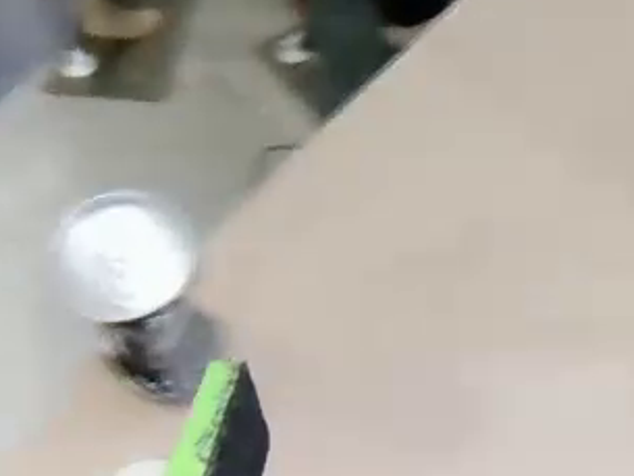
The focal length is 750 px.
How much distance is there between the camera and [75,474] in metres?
0.330

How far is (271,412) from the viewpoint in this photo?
1.139ft

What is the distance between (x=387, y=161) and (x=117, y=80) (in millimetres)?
1326

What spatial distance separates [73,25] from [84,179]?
0.369 meters

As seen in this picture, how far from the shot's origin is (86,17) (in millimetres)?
1555

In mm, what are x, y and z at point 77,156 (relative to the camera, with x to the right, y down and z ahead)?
(-500, -159, 1511)

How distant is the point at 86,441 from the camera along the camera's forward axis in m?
0.339

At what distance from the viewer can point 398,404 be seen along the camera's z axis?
0.347 metres

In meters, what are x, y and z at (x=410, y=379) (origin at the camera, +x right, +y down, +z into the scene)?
(0.043, 0.068, 0.353)

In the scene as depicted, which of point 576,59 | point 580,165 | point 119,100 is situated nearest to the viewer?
point 580,165

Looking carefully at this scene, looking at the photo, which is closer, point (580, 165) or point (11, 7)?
point (580, 165)

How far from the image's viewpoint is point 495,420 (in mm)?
340

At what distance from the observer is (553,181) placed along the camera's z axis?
41.0 centimetres

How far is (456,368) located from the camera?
355 millimetres

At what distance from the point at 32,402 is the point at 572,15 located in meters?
1.098

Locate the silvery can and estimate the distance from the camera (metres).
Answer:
(131, 287), 0.265 metres

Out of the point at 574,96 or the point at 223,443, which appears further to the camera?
the point at 574,96

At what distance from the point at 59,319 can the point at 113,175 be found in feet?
1.064
